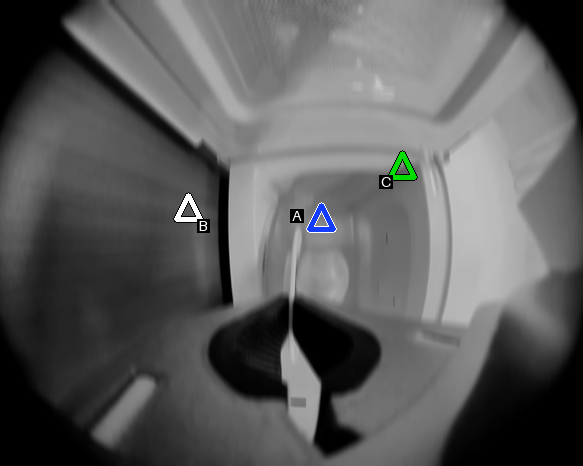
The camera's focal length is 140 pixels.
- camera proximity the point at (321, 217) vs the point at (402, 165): the point at (402, 165)
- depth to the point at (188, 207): 10.5 centimeters
